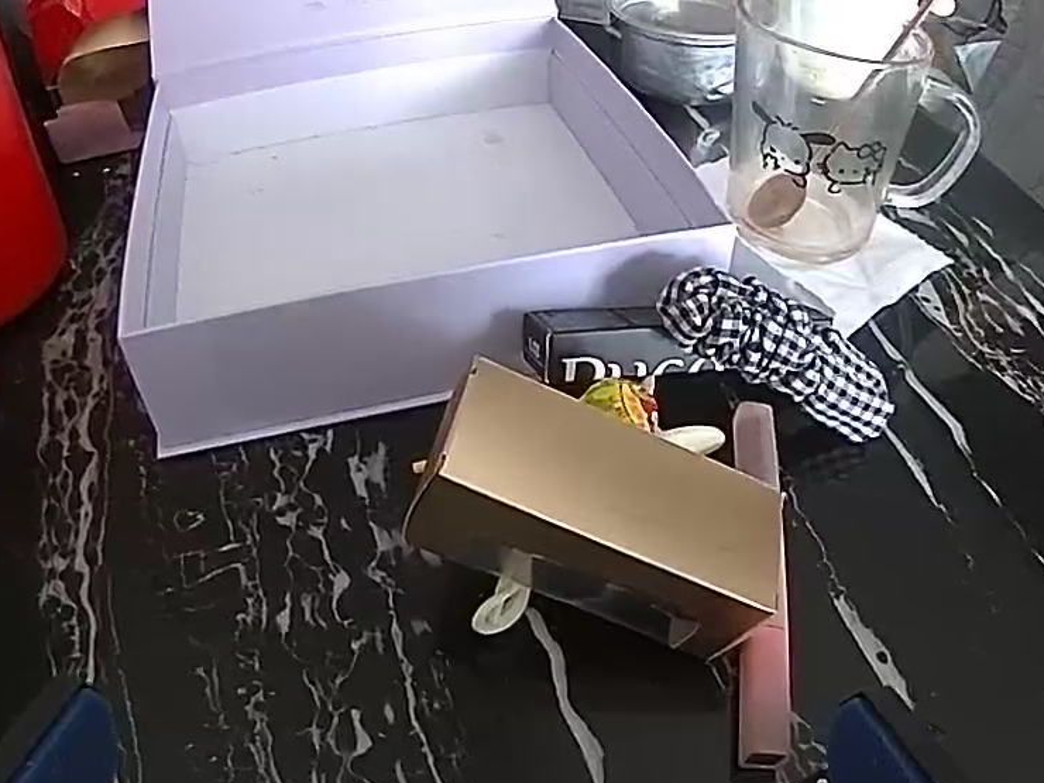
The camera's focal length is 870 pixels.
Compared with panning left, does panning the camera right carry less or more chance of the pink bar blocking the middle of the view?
More
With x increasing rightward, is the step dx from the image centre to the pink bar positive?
Yes
